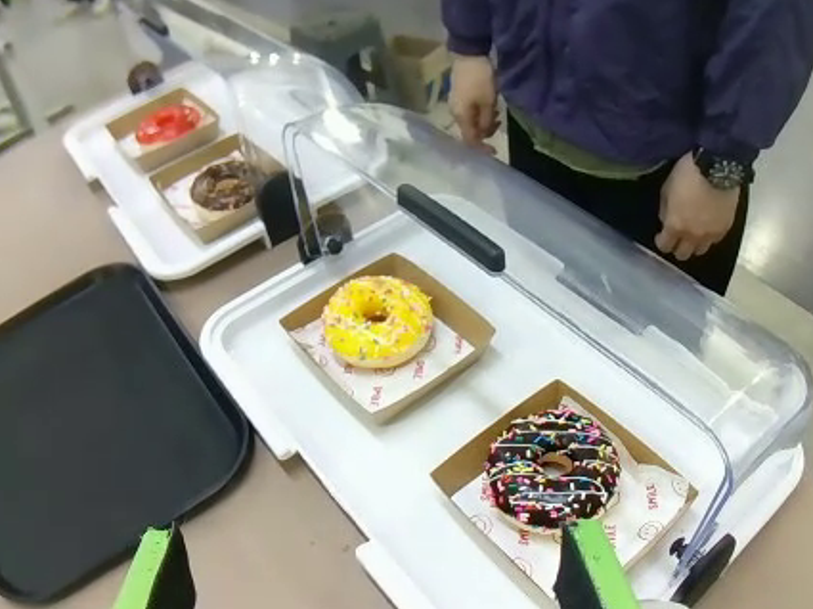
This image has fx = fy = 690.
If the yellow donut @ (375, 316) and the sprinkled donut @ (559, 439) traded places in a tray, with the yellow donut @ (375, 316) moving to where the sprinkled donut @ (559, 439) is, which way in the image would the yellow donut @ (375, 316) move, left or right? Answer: Right
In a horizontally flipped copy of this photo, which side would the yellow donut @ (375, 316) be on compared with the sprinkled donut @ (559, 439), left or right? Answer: Right
